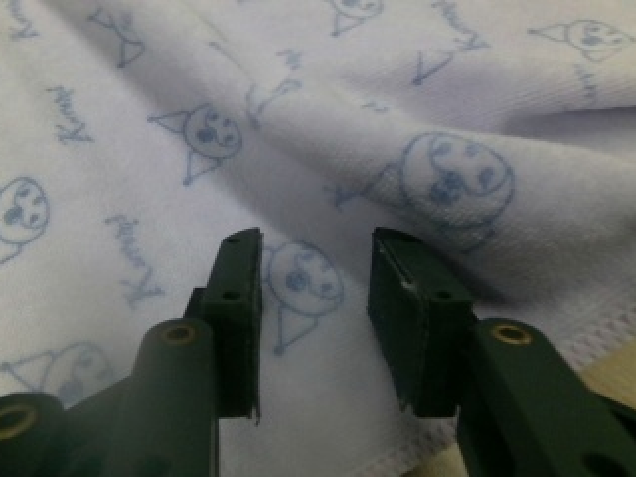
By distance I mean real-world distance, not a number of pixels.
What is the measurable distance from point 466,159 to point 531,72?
2.72 inches

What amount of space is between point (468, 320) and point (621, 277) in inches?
1.82

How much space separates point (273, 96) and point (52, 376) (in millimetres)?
101

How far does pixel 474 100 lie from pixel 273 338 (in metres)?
0.10

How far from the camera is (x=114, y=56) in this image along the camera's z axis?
0.522ft

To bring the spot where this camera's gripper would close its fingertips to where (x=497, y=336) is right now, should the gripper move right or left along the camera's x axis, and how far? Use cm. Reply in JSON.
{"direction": "right", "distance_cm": 3.1}

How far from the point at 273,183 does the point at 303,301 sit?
40 millimetres

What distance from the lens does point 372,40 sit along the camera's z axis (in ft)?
0.54

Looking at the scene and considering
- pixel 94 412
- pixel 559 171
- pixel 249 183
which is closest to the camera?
pixel 94 412

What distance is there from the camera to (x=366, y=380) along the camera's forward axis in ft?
0.35

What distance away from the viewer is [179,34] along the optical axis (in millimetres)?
154

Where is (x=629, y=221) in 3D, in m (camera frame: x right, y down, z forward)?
(0.064, -0.003, 0.094)

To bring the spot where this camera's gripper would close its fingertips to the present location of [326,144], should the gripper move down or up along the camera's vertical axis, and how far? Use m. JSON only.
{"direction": "up", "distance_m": 0.032}

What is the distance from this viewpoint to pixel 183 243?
0.425ft

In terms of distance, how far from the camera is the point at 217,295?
0.249 feet

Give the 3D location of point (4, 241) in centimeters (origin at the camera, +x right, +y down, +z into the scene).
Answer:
(-9.9, 0.1, 12.8)

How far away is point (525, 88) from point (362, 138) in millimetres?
66

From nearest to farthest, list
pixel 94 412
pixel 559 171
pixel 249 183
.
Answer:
pixel 94 412, pixel 559 171, pixel 249 183

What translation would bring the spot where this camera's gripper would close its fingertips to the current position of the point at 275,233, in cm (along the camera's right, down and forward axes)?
(-1.2, -0.8, 1.8)

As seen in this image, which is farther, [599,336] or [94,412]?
[599,336]

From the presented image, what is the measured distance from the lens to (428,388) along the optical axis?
8.0 centimetres

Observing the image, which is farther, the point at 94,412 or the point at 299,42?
the point at 299,42

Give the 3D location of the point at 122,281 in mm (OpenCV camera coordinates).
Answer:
(-58, 13, 122)

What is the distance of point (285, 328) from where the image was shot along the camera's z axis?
0.11 m

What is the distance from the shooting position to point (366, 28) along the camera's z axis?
16.7cm

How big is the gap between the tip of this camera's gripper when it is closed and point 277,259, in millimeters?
16

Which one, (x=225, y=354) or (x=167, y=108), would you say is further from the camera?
(x=167, y=108)
